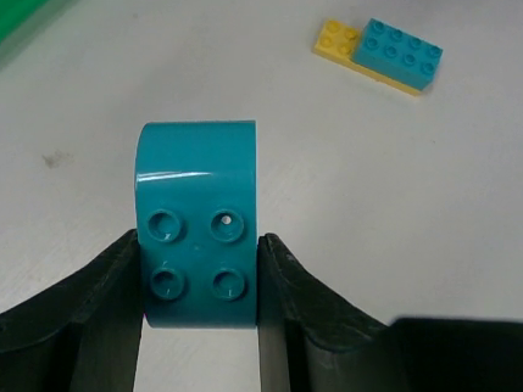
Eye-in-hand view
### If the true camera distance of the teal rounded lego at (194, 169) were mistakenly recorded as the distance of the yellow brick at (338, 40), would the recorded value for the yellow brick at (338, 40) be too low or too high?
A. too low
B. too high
A

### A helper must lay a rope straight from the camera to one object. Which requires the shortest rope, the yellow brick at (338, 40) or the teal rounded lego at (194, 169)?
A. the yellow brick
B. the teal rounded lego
B

